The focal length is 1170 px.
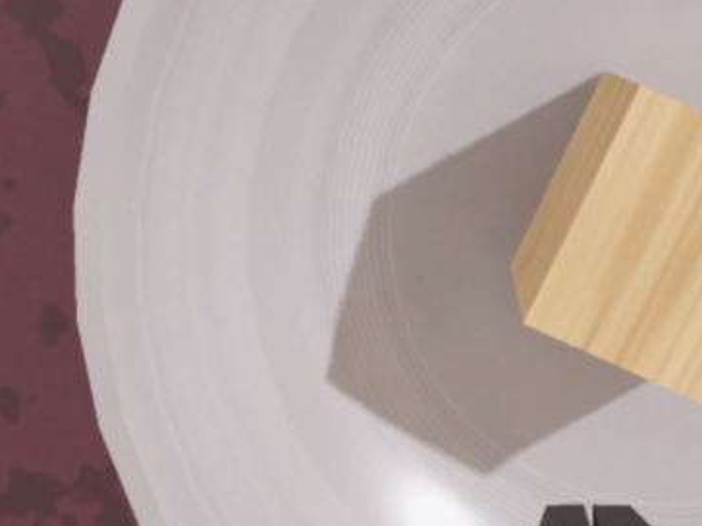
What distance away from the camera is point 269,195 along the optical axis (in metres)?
0.153

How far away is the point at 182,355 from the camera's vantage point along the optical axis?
5.77 inches

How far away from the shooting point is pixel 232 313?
0.499 feet

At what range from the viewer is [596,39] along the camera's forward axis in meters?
0.154

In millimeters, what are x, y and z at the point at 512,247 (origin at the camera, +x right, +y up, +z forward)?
(22, 2, 161)

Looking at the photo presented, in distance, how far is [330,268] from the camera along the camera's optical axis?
160mm

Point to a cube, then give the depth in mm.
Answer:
(683, 249), 130 mm

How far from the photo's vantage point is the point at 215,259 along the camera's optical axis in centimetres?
15.0

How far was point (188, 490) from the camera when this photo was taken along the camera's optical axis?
14.5cm

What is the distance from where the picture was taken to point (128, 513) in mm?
179
